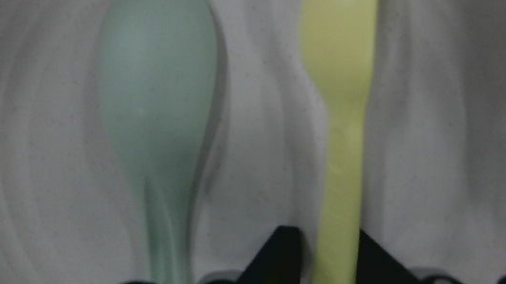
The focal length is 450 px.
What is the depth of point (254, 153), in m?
0.145
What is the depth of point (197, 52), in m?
0.129
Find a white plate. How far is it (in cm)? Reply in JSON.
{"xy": [474, 144], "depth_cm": 14.0}
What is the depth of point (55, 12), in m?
0.133
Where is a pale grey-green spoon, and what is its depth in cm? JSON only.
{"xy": [157, 68], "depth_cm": 12.5}
